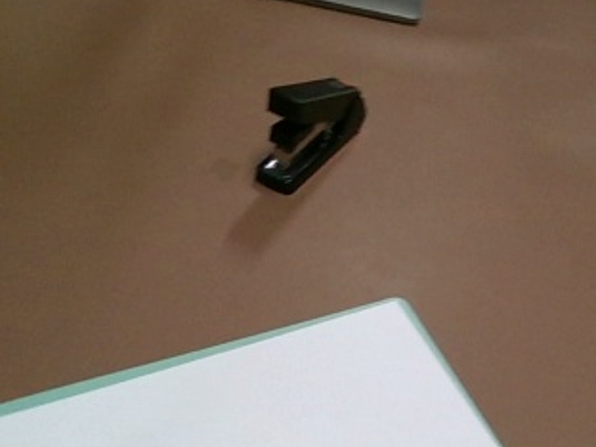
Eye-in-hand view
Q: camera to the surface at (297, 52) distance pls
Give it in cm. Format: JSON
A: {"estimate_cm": 82.0}
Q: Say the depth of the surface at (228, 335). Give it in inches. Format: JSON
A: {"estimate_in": 20.7}
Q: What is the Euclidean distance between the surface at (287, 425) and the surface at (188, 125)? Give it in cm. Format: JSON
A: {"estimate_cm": 33.0}
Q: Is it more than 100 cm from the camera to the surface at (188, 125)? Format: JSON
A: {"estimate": false}
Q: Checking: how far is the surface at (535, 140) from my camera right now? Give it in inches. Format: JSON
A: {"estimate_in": 29.5}
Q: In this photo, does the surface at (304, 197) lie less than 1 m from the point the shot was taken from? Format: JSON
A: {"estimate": true}
